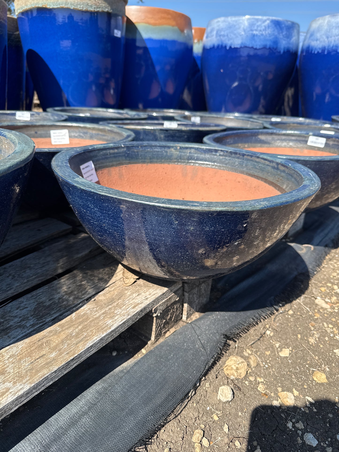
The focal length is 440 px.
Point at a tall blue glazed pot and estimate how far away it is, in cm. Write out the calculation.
Location: (155, 57)
Edges: (150, 107), (161, 8)
Apparent size = sqrt((161 - 150)^2 + (107 - 8)^2) = 100 px
Physical size: about 75.0 cm
Depth = focal length * physical size / apparent size = 440 * 75.0 / 100 = 330.0 cm
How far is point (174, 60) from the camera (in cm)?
333.1
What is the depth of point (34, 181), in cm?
144.6
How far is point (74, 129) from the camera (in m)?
1.850
